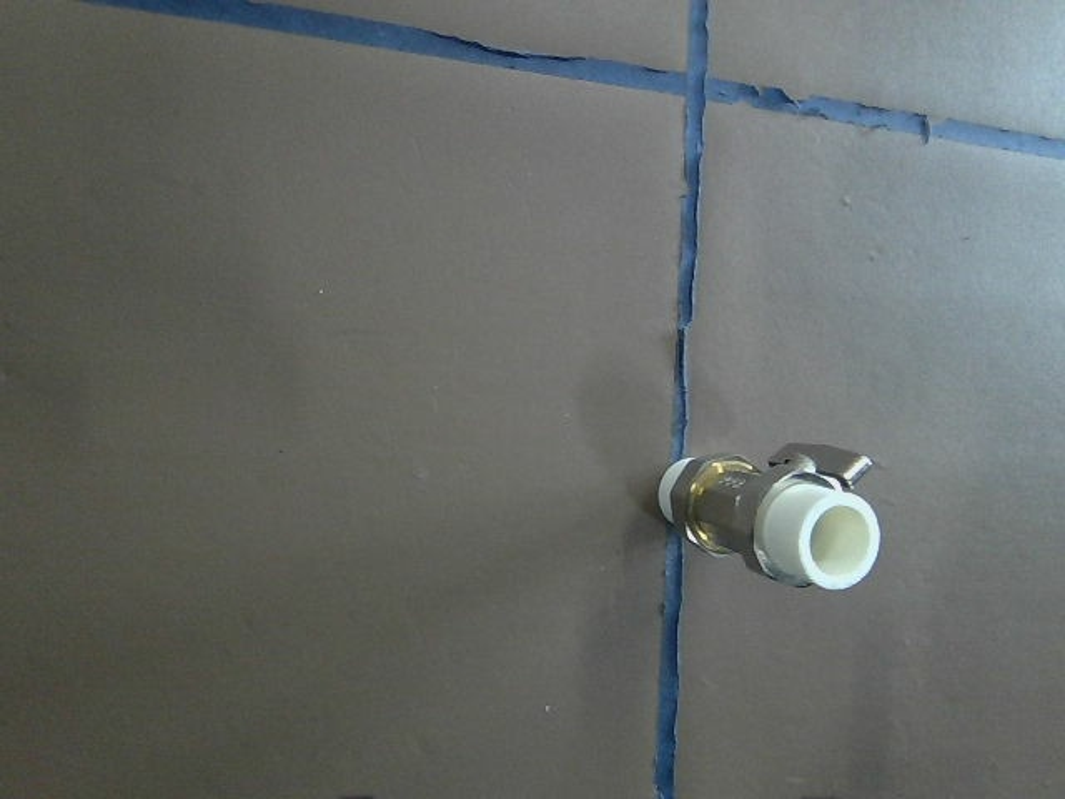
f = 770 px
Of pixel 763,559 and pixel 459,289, pixel 459,289 is lower.
